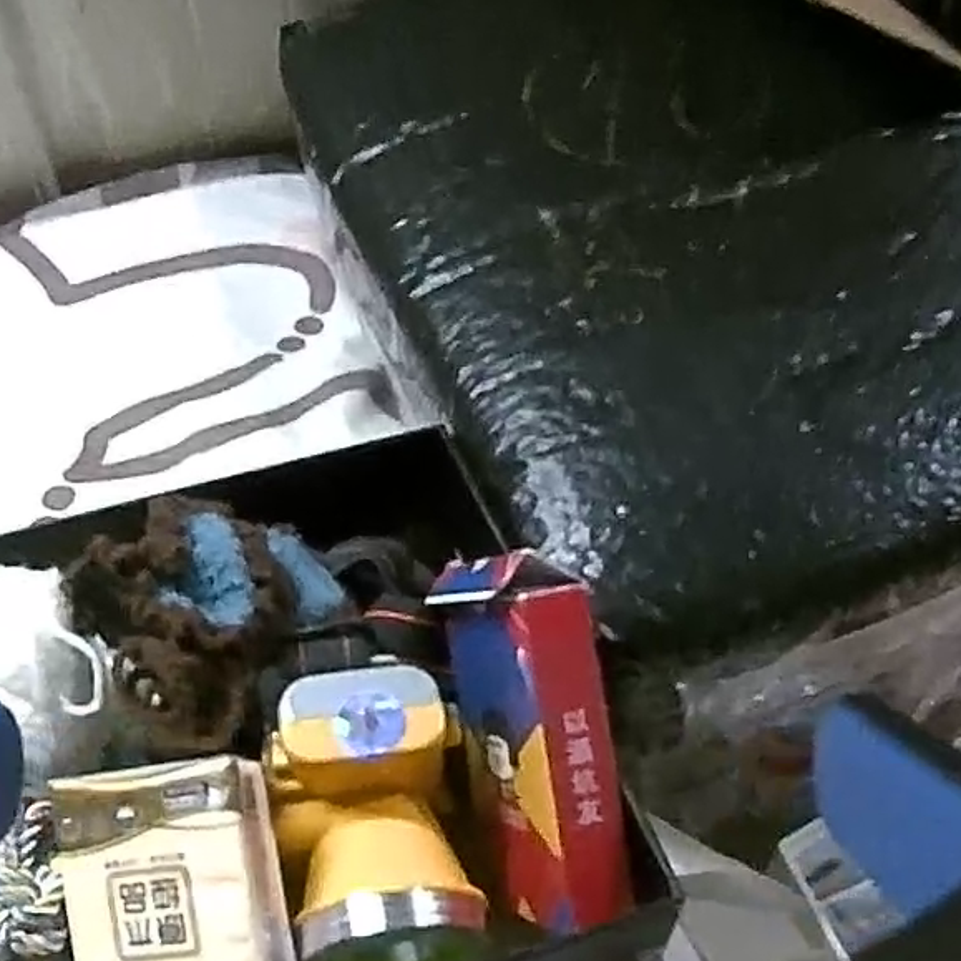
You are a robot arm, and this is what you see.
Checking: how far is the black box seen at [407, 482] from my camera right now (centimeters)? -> 40.0 centimeters
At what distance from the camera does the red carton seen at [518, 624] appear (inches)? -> 11.5 inches
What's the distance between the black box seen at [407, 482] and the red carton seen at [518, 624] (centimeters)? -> 11.5 centimeters
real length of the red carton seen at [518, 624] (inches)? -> 3.8 inches
